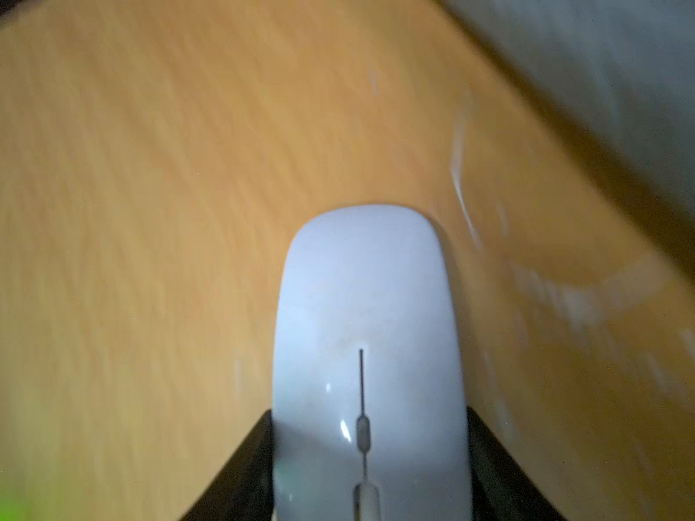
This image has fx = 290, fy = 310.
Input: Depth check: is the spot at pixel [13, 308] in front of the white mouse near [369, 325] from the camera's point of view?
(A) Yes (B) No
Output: B
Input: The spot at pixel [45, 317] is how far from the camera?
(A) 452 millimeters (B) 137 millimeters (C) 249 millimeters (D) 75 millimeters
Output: B
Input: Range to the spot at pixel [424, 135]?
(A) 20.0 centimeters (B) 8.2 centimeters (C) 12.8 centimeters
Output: C
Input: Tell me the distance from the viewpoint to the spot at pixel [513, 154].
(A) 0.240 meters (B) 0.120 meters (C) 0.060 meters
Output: B
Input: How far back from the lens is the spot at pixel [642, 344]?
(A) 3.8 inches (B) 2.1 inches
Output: A
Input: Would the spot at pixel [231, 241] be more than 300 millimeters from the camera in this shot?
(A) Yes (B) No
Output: B
